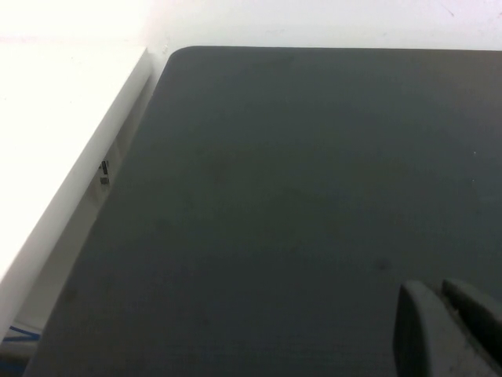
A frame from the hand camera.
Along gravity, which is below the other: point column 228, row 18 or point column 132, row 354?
point column 132, row 354
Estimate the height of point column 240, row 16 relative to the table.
1.1 inches
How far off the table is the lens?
9.9 inches
